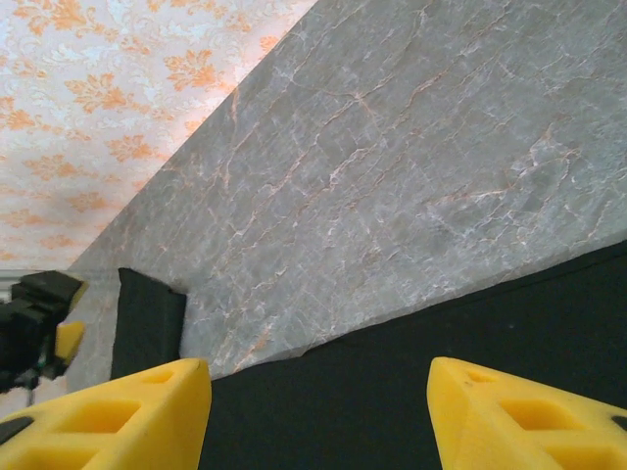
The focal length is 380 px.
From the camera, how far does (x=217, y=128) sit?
40.8cm

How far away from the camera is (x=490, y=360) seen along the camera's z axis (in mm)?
213

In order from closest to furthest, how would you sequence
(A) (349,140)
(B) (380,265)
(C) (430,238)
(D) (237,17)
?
(C) (430,238) → (B) (380,265) → (A) (349,140) → (D) (237,17)

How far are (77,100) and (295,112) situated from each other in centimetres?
22.4

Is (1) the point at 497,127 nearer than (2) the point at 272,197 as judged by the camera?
Yes

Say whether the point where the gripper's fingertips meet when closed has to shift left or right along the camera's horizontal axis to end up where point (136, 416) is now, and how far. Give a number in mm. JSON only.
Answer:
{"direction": "left", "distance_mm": 31}

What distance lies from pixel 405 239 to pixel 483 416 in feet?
0.64

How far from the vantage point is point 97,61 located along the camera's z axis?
343mm

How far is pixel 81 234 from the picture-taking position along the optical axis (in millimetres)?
613

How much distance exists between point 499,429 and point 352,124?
0.839 ft

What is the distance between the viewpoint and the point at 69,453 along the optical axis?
0.191 ft

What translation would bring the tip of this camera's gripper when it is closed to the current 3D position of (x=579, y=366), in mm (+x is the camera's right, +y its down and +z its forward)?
(128, 31, 92)

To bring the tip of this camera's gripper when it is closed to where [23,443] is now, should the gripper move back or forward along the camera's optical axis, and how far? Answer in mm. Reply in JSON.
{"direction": "back", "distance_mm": 35}

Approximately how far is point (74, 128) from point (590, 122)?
45.7 cm

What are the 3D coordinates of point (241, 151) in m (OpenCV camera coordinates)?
(-0.075, -0.079, 0.376)

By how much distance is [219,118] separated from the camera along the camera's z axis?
0.41 m

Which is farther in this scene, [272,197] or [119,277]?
[119,277]

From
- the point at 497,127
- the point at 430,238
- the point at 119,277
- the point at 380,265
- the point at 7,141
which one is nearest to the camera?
the point at 497,127

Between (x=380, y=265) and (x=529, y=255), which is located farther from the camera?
(x=380, y=265)

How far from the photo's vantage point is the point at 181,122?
0.44m

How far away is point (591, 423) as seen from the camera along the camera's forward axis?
0.06 meters

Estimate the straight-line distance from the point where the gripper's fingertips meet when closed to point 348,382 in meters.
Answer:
0.19

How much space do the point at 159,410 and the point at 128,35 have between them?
35.6cm

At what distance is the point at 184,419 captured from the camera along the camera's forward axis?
78 millimetres

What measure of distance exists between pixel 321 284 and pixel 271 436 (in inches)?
5.40

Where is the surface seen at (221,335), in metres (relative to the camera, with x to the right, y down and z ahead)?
(-0.094, 0.101, 0.374)

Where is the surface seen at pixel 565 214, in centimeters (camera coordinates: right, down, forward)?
(12.8, -0.9, 19.6)
